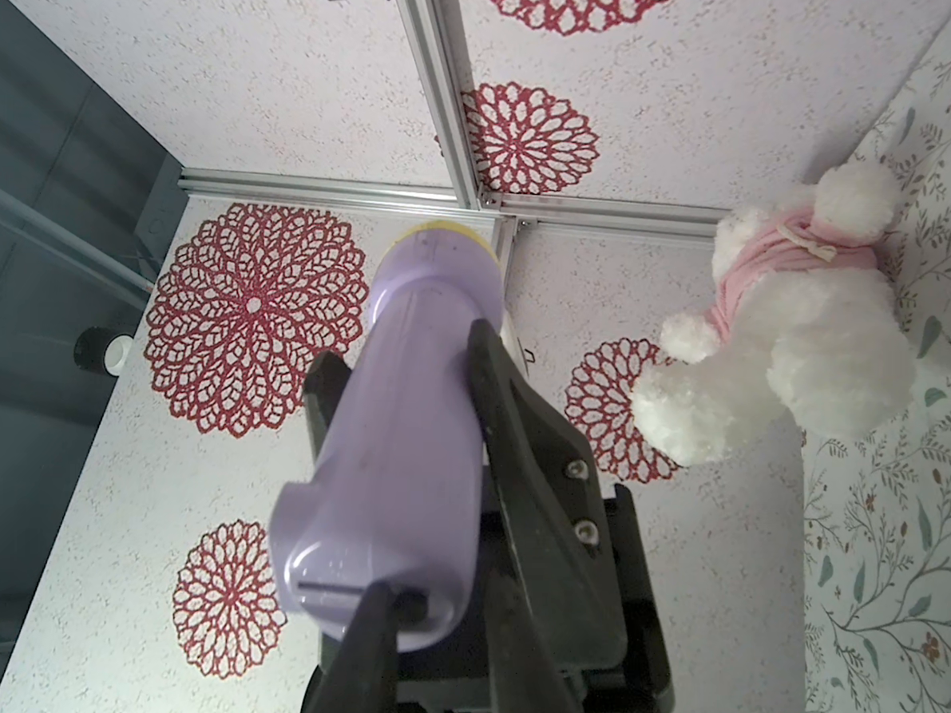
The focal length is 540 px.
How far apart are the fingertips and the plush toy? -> Roughly 330 mm.
